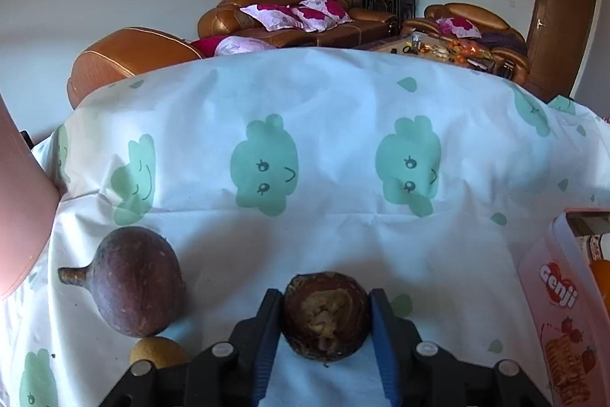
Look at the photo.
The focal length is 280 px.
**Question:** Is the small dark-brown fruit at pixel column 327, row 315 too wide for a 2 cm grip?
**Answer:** Yes

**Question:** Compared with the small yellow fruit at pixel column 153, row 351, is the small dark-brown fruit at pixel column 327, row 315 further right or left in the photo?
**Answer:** Right

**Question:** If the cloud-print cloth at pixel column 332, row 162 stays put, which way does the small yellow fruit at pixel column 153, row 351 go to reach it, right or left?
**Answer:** Right

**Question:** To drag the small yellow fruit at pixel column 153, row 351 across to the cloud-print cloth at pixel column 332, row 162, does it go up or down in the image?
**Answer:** Up

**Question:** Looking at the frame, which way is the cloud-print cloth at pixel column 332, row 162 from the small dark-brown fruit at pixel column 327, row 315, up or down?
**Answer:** Up

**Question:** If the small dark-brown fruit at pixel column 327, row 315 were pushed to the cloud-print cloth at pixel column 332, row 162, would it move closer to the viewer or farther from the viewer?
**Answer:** Farther

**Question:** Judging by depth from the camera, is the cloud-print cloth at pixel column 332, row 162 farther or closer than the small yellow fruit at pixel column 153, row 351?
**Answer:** Farther

